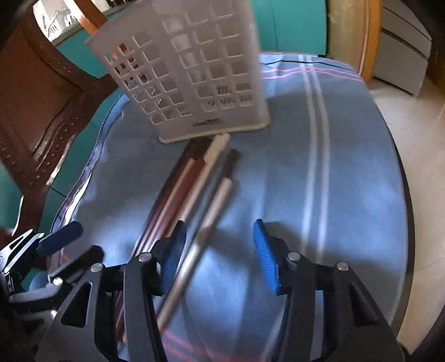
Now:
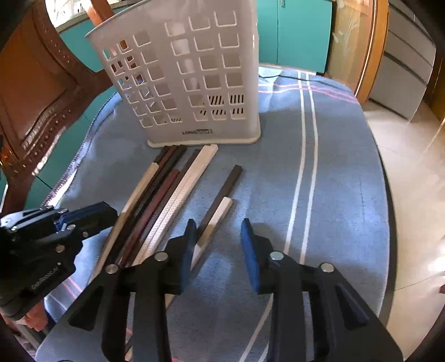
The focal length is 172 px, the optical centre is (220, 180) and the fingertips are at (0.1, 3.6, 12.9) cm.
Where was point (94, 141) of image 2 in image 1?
[105, 144]
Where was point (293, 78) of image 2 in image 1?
[295, 61]
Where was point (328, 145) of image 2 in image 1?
[337, 125]
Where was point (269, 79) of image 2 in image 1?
[271, 65]
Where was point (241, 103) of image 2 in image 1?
[248, 89]
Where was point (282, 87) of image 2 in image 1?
[286, 72]
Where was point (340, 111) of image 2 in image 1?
[345, 90]
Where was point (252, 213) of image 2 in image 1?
[268, 202]
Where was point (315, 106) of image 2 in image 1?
[321, 87]
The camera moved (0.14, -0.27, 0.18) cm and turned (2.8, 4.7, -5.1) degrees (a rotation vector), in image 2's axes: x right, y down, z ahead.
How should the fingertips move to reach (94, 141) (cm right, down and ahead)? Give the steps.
Same point in image 1: (105, 144)
Lens distortion: too large to triangulate
Depth by eye ≈ 20.1 cm
Right of the camera ≈ -18.9 cm
Down from the camera ≈ -5.9 cm
Offset = (right, down, depth) − fingertips = (-18.9, -5.9, 20.1) − (0.1, 3.6, 12.9) = (-19.0, -9.5, 7.2) cm
If I closed now, would that point be between the fingertips? no
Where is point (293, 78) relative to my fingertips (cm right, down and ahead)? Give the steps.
Same point in image 1: (295, 61)
Lens distortion: too large to triangulate
Depth by eye ≈ 21.2 cm
Right of the camera ≈ 11.3 cm
Down from the camera ≈ -15.8 cm
Offset = (right, down, depth) − fingertips = (11.3, -15.8, 21.2) − (0.1, 3.6, 12.9) = (11.2, -19.4, 8.3) cm
If I closed now, would that point be between the fingertips? no
